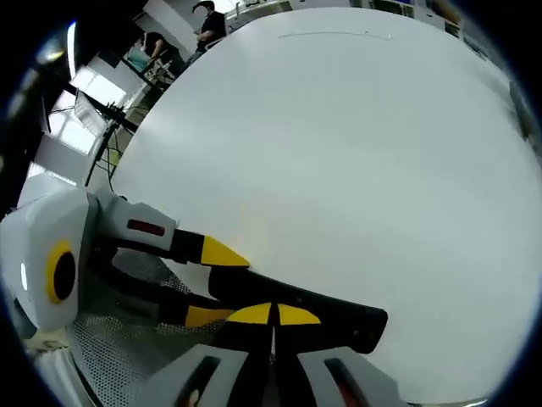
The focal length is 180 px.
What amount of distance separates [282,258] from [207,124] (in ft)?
0.795

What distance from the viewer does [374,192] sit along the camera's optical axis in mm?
130

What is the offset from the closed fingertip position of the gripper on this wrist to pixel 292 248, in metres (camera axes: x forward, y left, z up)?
(0.018, -0.005, 0.030)

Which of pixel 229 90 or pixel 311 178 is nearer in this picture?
pixel 311 178

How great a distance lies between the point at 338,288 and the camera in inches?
4.85

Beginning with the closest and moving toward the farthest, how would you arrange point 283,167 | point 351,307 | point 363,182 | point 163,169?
point 351,307 → point 363,182 → point 283,167 → point 163,169

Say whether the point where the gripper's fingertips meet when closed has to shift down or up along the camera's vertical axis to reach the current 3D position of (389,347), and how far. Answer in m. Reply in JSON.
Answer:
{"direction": "down", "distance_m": 0.048}

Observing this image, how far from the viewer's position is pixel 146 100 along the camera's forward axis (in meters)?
1.262

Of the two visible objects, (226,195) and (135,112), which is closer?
(226,195)

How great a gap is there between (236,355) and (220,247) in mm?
90

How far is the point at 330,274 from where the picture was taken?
0.422ft

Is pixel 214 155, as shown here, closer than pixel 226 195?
No

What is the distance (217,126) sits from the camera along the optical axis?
23.4 centimetres

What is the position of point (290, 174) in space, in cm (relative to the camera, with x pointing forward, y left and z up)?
(16.4, -1.8, 4.1)

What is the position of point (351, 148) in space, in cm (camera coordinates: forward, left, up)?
(14.8, -7.4, 6.5)

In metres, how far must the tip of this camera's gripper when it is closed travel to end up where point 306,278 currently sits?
0.019

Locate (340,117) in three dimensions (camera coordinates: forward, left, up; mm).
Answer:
(160, -74, 108)

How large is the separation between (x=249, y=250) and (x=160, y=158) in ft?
0.907

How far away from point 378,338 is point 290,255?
99mm

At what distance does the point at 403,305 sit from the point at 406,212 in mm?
75

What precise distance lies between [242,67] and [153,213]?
366 millimetres

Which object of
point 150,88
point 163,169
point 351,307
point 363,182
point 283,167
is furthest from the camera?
point 150,88

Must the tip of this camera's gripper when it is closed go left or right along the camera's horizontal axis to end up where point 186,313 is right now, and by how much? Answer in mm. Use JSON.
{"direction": "left", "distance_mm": 79}

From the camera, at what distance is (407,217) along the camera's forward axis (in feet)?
0.374

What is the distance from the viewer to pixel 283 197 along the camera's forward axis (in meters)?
0.161

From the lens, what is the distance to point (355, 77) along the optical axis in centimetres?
16.7

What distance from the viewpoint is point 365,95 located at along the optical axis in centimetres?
15.5
